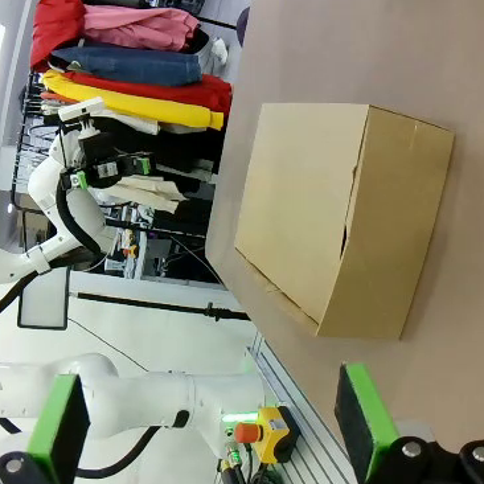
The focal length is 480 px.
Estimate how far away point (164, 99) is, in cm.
185.2
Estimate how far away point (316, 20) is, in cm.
61.8
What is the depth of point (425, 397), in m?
0.34
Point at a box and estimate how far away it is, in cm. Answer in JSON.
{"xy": [344, 179], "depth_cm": 34.5}
